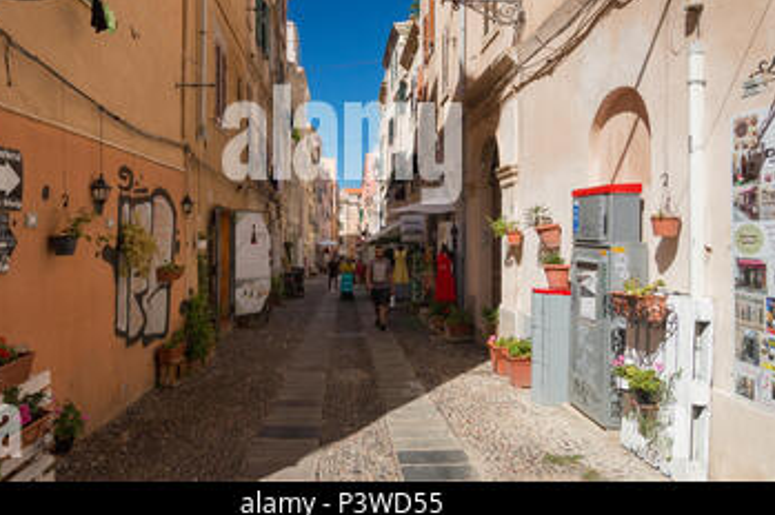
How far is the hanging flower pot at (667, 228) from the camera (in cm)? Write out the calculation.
Endpoints: (651, 227), (681, 227)
Physical span ≈ 24.7 cm
Span in the image = 681 − 651 = 30 px
Focal length ≈ 610 px
Distance = focal length × physical span ÷ span in the image = 610 × 24.7 ÷ 30 = 502.2 cm
